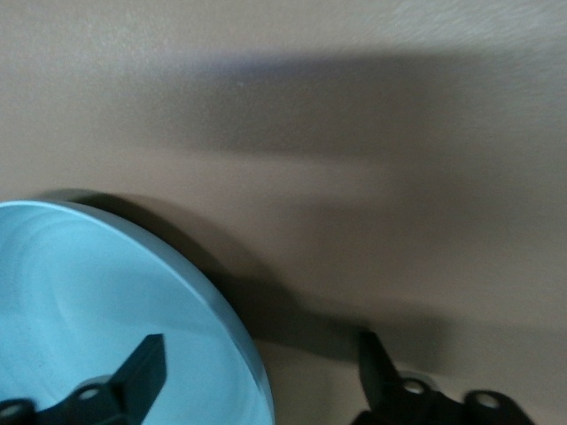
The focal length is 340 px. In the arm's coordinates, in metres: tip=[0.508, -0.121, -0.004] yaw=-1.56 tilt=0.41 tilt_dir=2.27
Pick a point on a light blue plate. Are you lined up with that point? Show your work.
Light blue plate: pixel (91, 283)
Going straight down, the gripper lands at: (263, 338)
Gap right in the picture ≈ -0.106 m
Gap up in the picture ≈ 0.009 m
Picture right, in the arm's axes = (cos(yaw), sin(yaw)) = (cos(-1.56), sin(-1.56)) = (0.011, -1.000)
Picture up, in the arm's axes = (-sin(yaw), cos(yaw)) = (1.000, 0.011)
Move = gap right * picture right + gap up * picture up = -0.106 * (0.011, -1.000) + 0.009 * (1.000, 0.011) = (0.008, 0.106) m
New position = tip + move = (0.508, -0.121) + (0.008, 0.106) = (0.516, -0.015) m
Length of the move = sqrt(0.008^2 + 0.106^2) = 0.106 m
Lined up (within 0.02 m)? 0.106 >= 0.02, so no
